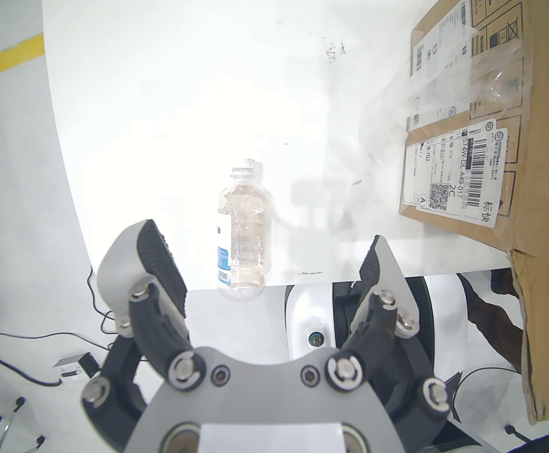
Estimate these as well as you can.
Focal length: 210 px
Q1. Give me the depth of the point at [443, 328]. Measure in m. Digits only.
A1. 0.630

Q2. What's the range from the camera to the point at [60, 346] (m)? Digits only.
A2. 1.117

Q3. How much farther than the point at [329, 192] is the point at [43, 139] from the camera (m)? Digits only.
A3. 0.628

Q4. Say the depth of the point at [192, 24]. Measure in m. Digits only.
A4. 0.260

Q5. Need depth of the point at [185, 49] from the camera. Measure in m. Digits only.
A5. 0.267

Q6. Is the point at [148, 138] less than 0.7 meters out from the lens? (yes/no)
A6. yes

